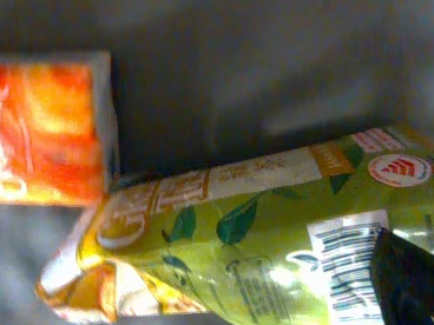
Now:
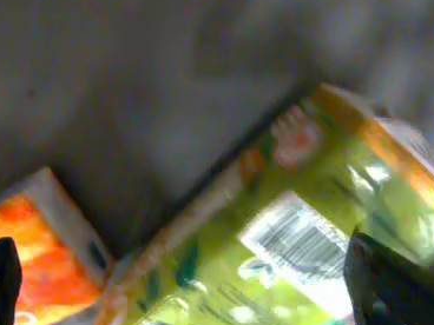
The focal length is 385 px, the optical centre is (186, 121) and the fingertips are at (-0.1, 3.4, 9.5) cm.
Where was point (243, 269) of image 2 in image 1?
[292, 256]
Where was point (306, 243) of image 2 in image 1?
[361, 262]
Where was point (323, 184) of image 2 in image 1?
[416, 218]
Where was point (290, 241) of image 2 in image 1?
[350, 254]
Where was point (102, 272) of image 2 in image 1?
[110, 178]
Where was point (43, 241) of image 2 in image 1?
[79, 122]
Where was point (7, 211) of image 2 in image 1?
[61, 75]
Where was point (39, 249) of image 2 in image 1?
[71, 127]
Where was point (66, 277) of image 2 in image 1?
[81, 167]
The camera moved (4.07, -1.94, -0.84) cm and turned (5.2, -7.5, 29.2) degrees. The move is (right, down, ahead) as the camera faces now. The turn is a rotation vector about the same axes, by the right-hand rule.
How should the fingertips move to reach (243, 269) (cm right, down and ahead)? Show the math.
Same point in image 1: (292, 256)
Lens distortion: small
Without the rotation = (292, 256) rotated by (-5.2, 7.5, -29.2) degrees = (418, 215)
Shift in x = 418 - 243 = 175 px
Pixels from centre = 418 - 186 = 232 px
Depth = (focal length * move right - pixels from centre * move ahead) / shift = (385 * 4.07 - 232 * (-0.84)) / 175 = (1566.95 - (-194.88)) / 175 = 1761.83 / 175 = 10.1 cm
Right of the camera = (x - centre x) * depth / focal length = (243 - 186) * 10.1 / 385 = 1.5 cm
Down from the camera = (y - centre y) * depth / focal length = (269 - 121) * 10.1 / 385 = 3.9 cm
From the fingertips = (right, down, depth) - fingertips = (1.5, 3.9, 10.1) - (-0.1, 3.4, 9.5) = (1.6, 0.5, 0.6) cm
Between the fingers? yes
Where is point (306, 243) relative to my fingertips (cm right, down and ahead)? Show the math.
Same point in image 1: (361, 262)
Lens distortion: small
Without the rotation = (361, 262) rotated by (-5.2, 7.5, -29.2) degrees = (493, 185)
Shift in x = 493 - 306 = 187 px
Pixels from centre = 493 - 186 = 307 px
Depth = (focal length * move right - pixels from centre * move ahead) / shift = (385 * 4.07 - 307 * (-0.84)) / 187 = (1566.95 - (-257.88)) / 187 = 1824.83 / 187 = 9.8 cm
Right of the camera = (x - centre x) * depth / focal length = (306 - 186) * 9.8 / 385 = 3.1 cm
Down from the camera = (y - centre y) * depth / focal length = (243 - 121) * 9.8 / 385 = 3.1 cm
From the fingertips = (right, down, depth) - fingertips = (3.1, 3.1, 9.8) - (-0.1, 3.4, 9.5) = (3.2, -0.3, 0.3) cm
Between the fingers? maybe
